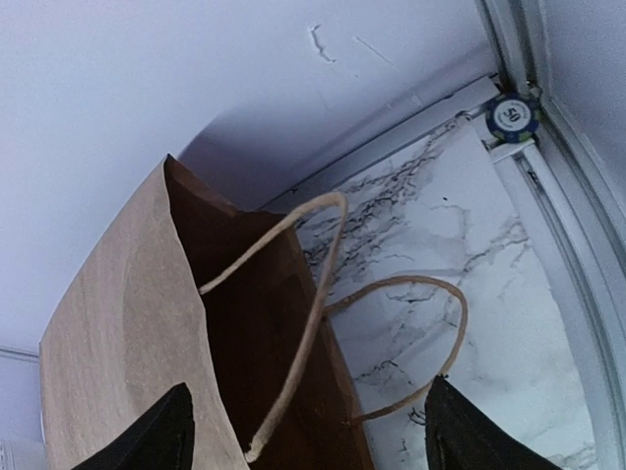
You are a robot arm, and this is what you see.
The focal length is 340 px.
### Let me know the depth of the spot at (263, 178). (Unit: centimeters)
about 27.9 centimeters

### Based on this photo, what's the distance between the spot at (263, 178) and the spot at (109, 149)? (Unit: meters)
about 0.127 meters

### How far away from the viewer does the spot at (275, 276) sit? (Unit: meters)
about 0.256 meters

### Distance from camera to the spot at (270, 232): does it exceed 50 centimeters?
no

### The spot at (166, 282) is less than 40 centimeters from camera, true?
yes

